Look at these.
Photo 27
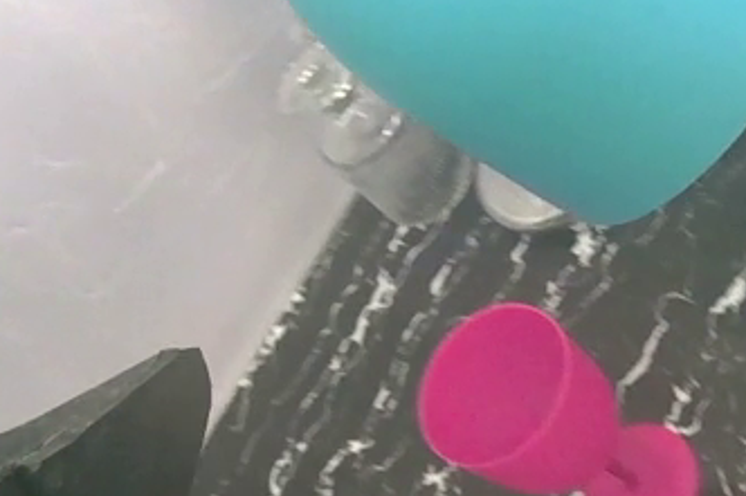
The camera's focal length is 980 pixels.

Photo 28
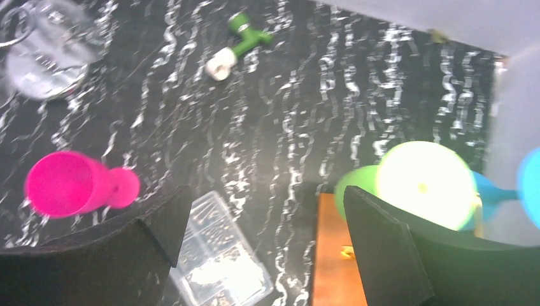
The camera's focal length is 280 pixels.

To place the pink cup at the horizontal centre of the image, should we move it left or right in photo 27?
left

